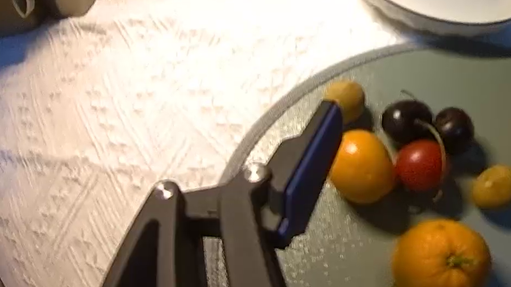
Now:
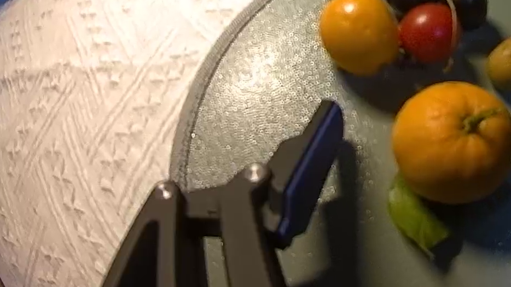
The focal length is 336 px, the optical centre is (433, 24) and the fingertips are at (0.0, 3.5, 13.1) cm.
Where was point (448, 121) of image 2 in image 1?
[436, 261]
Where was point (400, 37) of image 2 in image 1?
[396, 171]
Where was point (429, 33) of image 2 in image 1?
[421, 169]
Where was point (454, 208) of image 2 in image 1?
out of view
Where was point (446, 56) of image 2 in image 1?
[436, 188]
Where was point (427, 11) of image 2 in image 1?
[420, 149]
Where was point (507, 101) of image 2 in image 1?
[488, 219]
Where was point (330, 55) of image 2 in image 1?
[336, 188]
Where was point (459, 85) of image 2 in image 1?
[446, 225]
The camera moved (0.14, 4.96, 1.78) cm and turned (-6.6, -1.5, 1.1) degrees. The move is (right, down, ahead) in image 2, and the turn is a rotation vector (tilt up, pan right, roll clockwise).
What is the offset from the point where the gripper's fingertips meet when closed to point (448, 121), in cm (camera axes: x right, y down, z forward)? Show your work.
Match in image 1: (436, 261)
Lens distortion: too large to triangulate
Estimated depth ≈ 10.0 cm
Right of the camera = (x - centre x) · depth / focal length = (448 - 433) · 10.0 / 336 = 0.4 cm
Down from the camera = (y - centre y) · depth / focal length = (121 - 24) · 10.0 / 336 = 2.9 cm
Offset = (right, down, depth) - fingertips = (0.4, 2.9, 10.0) - (0.0, 3.5, 13.1) = (0.4, -0.6, -3.1) cm
Is that point where the fingertips would close? maybe
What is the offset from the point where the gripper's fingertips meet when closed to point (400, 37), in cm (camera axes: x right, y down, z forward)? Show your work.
Match in image 1: (396, 171)
Lens distortion: too large to triangulate
Estimated depth ≈ 14.5 cm
Right of the camera = (x - centre x) · depth / focal length = (400 - 433) · 14.5 / 336 = -1.4 cm
Down from the camera = (y - centre y) · depth / focal length = (37 - 24) · 14.5 / 336 = 0.6 cm
Offset = (right, down, depth) - fingertips = (-1.4, 0.6, 14.5) - (0.0, 3.5, 13.1) = (-1.4, -2.9, 1.4) cm
Is that point where the fingertips would close? no
